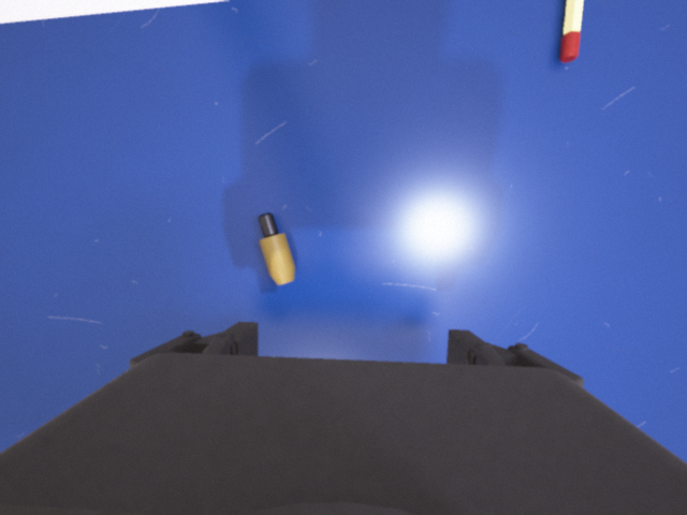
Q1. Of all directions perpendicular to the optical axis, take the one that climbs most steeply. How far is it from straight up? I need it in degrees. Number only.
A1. 86

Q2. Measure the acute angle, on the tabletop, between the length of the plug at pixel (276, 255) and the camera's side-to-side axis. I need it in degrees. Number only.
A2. 74

